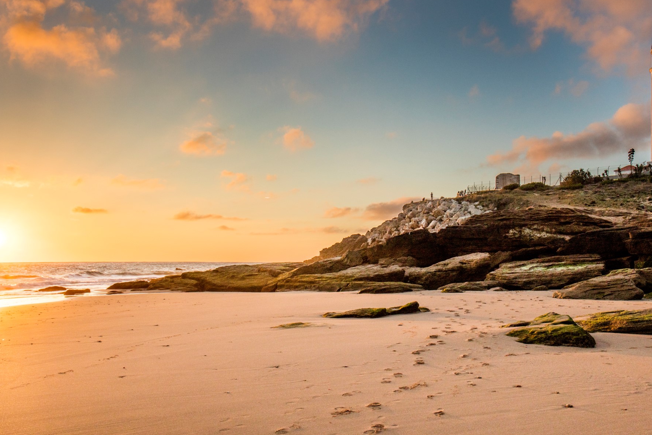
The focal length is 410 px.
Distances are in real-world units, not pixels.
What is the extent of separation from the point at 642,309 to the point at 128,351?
9359 millimetres

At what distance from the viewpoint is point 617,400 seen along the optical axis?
3691 mm

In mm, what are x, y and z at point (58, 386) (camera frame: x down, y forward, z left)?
(1947, 5100, 3036)

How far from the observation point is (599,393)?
3.93 m

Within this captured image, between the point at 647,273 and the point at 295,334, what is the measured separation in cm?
1138

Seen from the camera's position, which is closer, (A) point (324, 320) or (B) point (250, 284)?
(A) point (324, 320)

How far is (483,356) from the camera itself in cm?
553

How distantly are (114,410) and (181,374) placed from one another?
1206 mm

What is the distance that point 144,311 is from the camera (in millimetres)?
13154

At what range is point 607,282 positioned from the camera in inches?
447

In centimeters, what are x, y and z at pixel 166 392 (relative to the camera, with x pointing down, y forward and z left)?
(187, 461, 167)

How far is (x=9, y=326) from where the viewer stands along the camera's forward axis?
10.4 metres

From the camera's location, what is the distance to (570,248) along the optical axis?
15.9 metres

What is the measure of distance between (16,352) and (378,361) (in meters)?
6.05

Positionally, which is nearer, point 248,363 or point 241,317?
point 248,363

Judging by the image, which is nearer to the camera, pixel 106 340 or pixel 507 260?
pixel 106 340

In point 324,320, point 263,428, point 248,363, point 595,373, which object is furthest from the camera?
point 324,320

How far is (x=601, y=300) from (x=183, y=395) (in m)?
10.9

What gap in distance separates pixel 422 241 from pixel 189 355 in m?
16.0

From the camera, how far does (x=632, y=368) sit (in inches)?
185

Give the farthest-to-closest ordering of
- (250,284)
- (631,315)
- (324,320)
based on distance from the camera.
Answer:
1. (250,284)
2. (324,320)
3. (631,315)

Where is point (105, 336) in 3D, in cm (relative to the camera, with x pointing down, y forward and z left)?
(237, 874, 434)

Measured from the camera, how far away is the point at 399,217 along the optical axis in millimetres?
44887
